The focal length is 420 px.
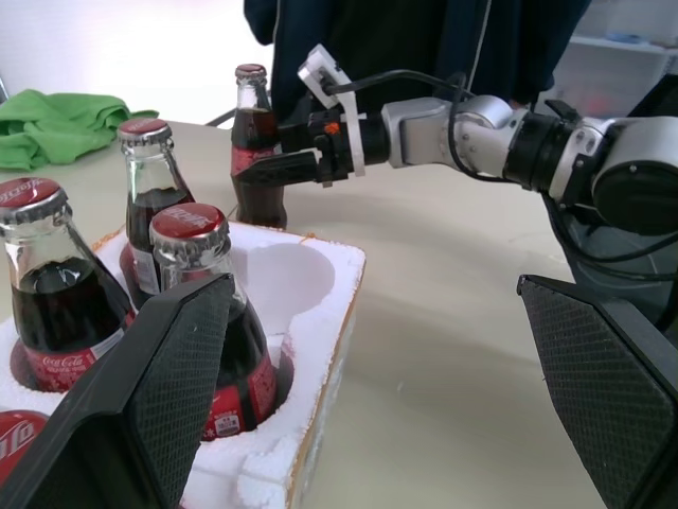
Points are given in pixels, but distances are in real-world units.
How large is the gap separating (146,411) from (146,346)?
1.0 centimetres

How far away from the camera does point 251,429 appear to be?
0.633ft

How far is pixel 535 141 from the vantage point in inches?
12.86

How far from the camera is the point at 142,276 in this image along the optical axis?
0.858 ft

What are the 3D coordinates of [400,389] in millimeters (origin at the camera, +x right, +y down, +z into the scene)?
(46, 98, 309)

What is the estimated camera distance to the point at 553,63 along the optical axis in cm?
76.9

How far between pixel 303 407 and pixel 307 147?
0.905ft

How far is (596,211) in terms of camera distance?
33.0cm

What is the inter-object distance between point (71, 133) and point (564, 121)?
0.651 meters

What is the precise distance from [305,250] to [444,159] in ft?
0.555

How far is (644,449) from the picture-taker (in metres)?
0.061

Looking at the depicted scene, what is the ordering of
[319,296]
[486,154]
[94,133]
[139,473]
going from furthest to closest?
[94,133]
[486,154]
[319,296]
[139,473]

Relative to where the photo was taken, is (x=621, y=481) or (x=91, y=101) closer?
(x=621, y=481)

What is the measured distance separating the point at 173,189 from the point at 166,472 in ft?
0.708

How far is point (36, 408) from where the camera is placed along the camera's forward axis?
186 millimetres

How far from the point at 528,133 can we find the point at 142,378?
0.344m

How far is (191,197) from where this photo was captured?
0.879ft

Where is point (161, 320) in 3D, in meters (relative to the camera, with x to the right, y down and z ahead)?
(-0.030, 0.011, 0.071)

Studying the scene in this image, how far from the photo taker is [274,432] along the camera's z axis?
0.178m

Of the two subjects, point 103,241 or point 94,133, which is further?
point 94,133

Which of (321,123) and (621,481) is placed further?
(321,123)

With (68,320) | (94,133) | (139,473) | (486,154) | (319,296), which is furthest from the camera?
(94,133)

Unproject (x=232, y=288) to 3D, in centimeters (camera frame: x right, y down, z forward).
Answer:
(-2.5, 0.8, 10.0)
